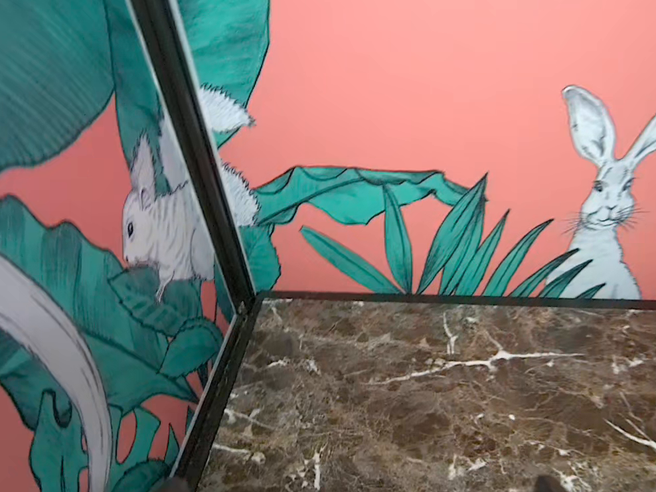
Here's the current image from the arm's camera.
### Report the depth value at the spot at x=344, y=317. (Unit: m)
0.673 m

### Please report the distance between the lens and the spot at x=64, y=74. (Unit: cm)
40.8 cm

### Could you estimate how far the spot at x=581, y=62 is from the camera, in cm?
47.7 cm

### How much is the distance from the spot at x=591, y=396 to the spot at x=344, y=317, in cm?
33.8 cm

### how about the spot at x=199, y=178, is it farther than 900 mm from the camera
no

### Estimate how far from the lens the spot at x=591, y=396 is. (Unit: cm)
52.0 cm

